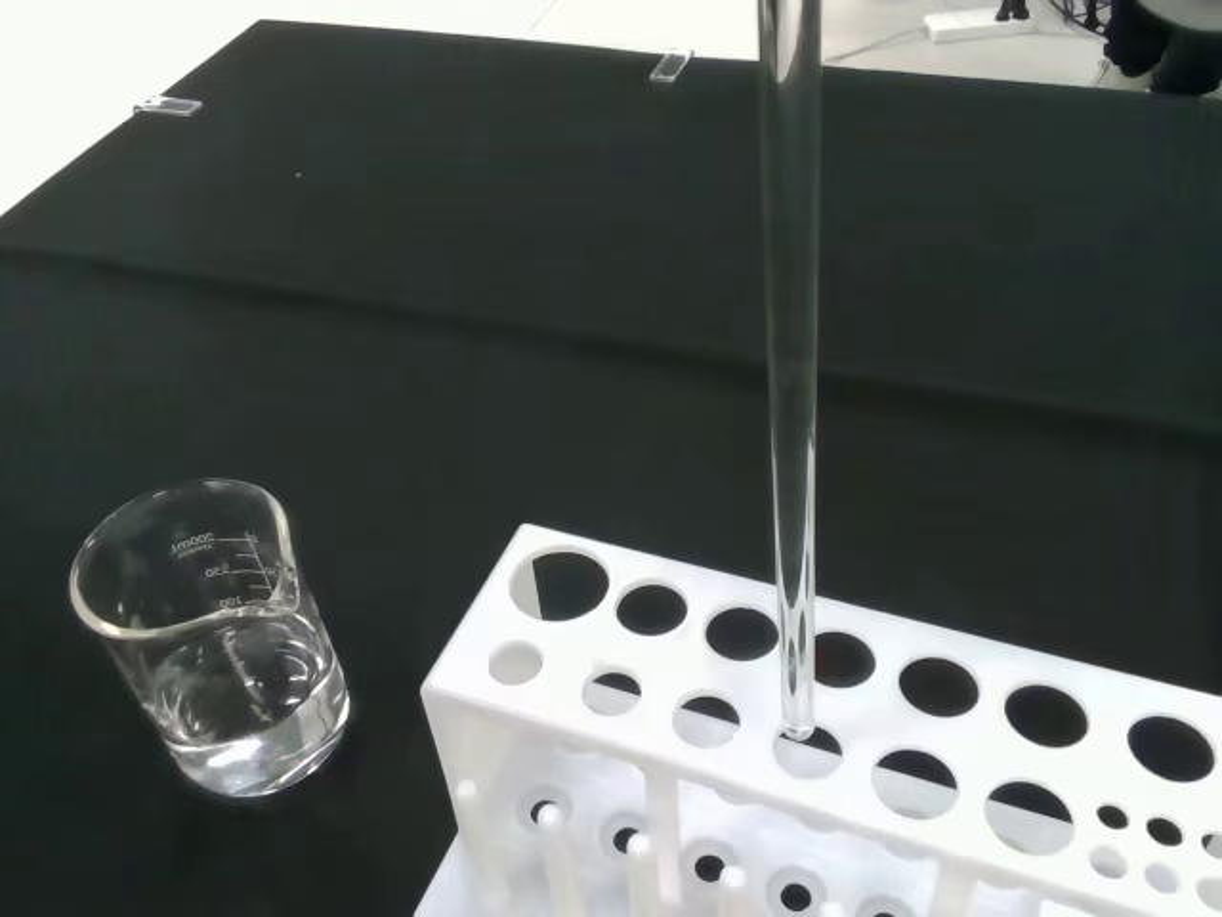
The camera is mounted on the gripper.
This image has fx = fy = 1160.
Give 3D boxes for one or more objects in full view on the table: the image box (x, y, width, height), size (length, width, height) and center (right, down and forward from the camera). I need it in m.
1. clear glass beaker: [71, 480, 278, 317]; [0.068, 0.065, 0.096]; [-0.134, 0.066, 0.406] m

